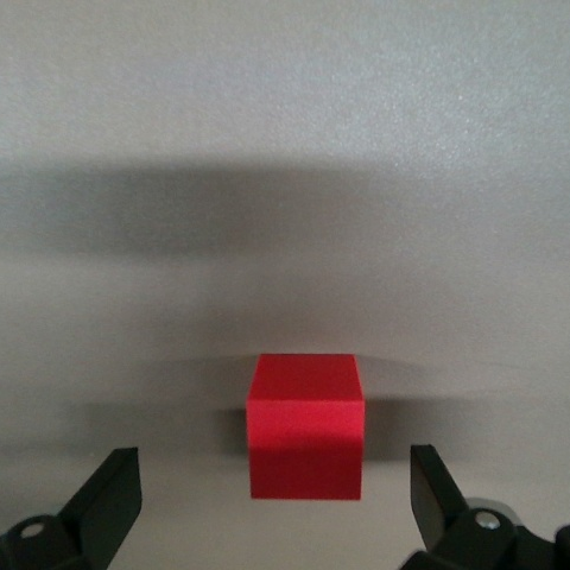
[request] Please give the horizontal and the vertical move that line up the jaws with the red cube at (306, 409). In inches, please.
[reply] 0.4 inches right, 1.0 inches up.
